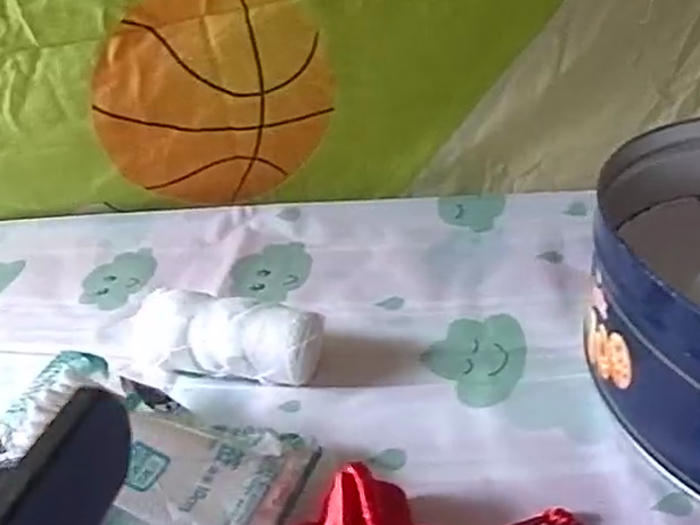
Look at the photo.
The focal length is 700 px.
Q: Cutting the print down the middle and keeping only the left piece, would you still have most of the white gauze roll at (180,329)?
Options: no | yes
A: yes
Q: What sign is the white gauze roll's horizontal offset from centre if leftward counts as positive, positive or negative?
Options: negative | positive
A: positive
